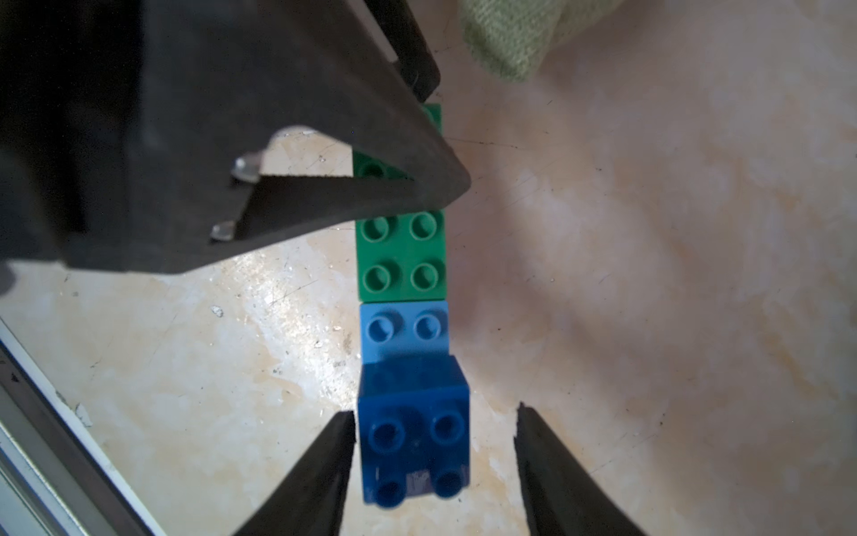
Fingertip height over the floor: 0.092 meters.
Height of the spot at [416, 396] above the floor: 0.097 meters.
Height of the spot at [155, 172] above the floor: 0.141 meters.
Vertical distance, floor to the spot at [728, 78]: 0.000 meters.
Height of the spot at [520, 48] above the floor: 0.090 meters.
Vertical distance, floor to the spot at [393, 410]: 0.098 meters.
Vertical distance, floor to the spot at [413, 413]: 0.097 meters.
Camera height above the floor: 0.185 meters.
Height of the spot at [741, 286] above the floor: 0.000 meters.
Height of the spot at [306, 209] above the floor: 0.107 meters.
